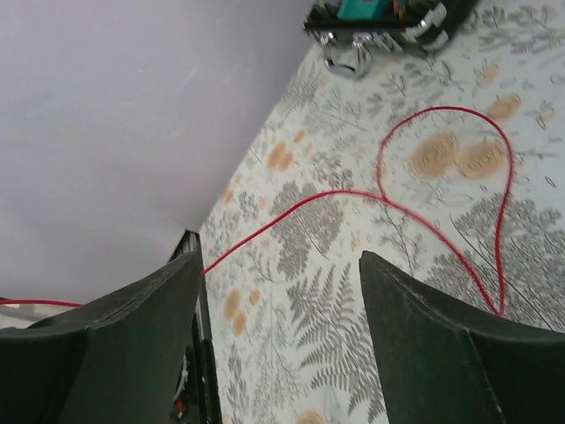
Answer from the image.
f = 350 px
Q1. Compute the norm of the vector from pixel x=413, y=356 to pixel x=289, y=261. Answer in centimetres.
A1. Around 28.9 centimetres

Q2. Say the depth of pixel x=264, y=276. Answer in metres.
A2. Around 0.409 metres

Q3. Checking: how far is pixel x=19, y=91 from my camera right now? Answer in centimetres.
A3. Around 52.9 centimetres

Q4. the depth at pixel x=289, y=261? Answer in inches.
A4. Around 14.8 inches

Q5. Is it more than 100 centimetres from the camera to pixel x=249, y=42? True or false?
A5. False

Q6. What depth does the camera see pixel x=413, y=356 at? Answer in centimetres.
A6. Around 8.9 centimetres

